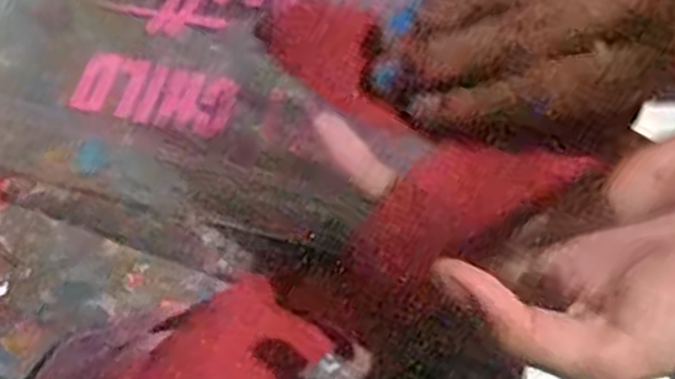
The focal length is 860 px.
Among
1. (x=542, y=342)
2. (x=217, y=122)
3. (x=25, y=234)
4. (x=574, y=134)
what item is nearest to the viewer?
(x=542, y=342)

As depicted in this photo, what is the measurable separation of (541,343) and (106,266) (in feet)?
0.600

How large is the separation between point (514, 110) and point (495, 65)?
0.054 ft

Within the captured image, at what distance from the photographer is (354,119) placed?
12.85 inches

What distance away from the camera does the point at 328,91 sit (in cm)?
32.5

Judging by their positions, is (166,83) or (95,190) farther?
(166,83)

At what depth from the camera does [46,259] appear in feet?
1.162

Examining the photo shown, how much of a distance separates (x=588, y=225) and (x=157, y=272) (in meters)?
0.170

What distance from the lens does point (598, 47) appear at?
0.939 feet

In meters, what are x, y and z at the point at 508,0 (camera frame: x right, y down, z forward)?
(0.054, -0.061, 0.296)

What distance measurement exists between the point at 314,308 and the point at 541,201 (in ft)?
0.321

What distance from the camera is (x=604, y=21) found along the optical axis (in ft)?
0.925

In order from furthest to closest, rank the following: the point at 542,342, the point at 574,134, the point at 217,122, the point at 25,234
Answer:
the point at 217,122, the point at 25,234, the point at 574,134, the point at 542,342

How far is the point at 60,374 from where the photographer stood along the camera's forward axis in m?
0.332

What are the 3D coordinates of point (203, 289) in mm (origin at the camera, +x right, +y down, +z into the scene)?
(-57, 43, 360)

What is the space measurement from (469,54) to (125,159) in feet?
0.524

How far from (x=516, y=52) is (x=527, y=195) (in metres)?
0.050

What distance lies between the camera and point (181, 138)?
38.7 centimetres

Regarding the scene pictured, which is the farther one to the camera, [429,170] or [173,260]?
[173,260]

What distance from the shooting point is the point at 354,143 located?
32.8cm

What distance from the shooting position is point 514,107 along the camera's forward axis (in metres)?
0.306

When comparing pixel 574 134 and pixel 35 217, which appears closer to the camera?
pixel 574 134

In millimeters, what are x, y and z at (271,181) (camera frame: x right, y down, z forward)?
(-30, -3, 384)
